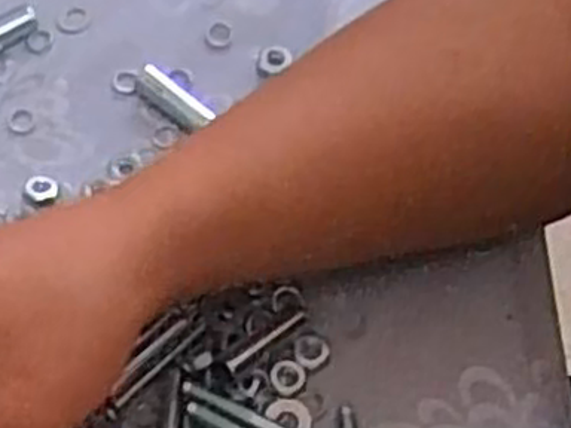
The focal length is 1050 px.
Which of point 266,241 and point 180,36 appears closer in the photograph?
point 266,241

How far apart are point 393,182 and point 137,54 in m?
0.139

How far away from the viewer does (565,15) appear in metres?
0.360

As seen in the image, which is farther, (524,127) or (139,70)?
(139,70)

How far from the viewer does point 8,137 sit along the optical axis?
0.423 meters

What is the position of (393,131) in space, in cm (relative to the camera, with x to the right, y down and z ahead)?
(3.5, -2.7, 35.6)

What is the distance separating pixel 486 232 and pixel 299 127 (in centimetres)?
9.1

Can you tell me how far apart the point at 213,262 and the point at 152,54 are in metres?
0.142

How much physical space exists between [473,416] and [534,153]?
0.095m

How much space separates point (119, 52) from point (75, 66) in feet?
0.065

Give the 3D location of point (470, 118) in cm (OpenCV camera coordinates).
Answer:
(6.2, -3.2, 36.5)

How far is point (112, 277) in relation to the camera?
30.0cm

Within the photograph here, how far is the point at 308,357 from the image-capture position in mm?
381

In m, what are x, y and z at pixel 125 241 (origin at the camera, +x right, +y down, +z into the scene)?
(-0.047, 0.008, 0.307)

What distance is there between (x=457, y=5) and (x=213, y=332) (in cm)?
14.1

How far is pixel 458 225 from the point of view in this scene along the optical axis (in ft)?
1.266

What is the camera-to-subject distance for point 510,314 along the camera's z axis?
1.300 ft

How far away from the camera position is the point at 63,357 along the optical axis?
0.948 feet

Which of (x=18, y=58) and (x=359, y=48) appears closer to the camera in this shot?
(x=359, y=48)

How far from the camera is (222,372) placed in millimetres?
365

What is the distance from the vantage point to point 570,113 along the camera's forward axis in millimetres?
377
